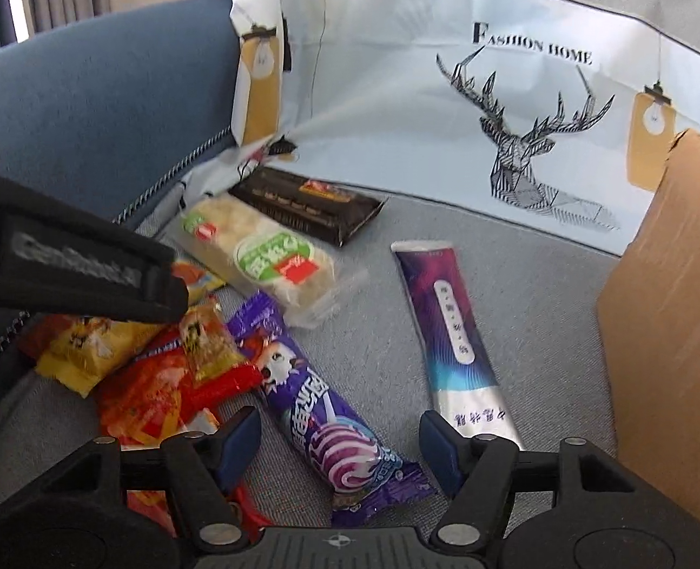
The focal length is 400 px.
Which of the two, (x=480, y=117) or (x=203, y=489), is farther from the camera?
(x=480, y=117)

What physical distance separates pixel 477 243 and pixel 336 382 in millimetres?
146

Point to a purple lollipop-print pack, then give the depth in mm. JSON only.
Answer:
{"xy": [328, 409], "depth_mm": 150}

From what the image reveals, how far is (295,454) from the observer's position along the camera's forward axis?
15.5 centimetres

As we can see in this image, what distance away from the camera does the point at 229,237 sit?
22.1cm

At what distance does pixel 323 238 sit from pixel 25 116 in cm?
19.8

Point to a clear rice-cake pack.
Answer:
[263, 257]

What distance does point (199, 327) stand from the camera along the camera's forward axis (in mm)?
183

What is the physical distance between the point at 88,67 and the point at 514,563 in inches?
11.32

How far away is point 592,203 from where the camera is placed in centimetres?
32.8

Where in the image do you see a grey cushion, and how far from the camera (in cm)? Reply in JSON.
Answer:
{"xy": [377, 262], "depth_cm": 24.8}

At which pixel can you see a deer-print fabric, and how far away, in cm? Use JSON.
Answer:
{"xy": [517, 138], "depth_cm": 36.1}

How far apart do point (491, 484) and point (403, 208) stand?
0.800 feet

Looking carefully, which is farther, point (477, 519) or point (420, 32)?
point (420, 32)

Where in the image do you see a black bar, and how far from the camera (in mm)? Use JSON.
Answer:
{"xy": [312, 208], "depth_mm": 264}

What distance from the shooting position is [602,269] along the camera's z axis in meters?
0.257

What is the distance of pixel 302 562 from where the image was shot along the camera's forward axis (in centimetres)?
4.8

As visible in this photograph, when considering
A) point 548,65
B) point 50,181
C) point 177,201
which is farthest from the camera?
point 548,65

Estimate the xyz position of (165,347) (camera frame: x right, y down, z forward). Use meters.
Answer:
(-0.089, 0.029, 0.179)

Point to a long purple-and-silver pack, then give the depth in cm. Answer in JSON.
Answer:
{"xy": [453, 327], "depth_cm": 19.7}

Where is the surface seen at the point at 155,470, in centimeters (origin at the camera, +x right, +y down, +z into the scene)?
(-4.5, 4.2, 7.8)

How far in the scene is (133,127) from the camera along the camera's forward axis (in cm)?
22.4

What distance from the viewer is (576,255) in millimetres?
267
